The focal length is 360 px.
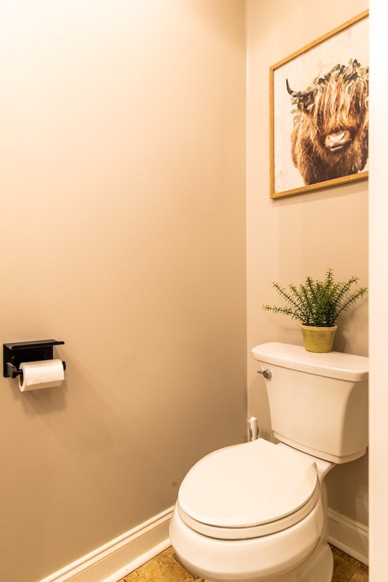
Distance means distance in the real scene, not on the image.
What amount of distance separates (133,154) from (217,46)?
74 centimetres

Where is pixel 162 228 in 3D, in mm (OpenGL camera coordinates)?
(-133, 260, -1513)

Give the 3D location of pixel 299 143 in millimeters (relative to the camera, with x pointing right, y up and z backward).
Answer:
(463, 643, -1584)

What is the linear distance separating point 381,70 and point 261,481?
110cm

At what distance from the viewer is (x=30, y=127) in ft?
3.84

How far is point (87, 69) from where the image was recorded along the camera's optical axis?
4.23ft

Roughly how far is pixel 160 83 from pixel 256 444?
1.48 metres

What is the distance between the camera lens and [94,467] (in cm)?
133

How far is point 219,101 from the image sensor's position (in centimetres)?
170

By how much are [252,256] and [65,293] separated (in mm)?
943

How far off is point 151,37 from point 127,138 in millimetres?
441

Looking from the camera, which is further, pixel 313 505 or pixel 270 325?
pixel 270 325

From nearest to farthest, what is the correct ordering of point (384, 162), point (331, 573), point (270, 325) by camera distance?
point (384, 162), point (331, 573), point (270, 325)

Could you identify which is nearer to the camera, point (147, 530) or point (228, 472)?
point (228, 472)

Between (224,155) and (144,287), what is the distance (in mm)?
763

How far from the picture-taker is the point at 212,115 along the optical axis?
1671 mm

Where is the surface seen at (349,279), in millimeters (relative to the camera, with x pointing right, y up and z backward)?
(621, 45, -1444)

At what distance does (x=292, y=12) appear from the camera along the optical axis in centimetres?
159

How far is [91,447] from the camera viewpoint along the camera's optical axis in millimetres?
1324

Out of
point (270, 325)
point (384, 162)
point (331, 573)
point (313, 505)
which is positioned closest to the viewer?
point (384, 162)

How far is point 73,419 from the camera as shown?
128cm

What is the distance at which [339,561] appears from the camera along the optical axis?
142cm

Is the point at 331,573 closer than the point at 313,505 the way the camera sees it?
No
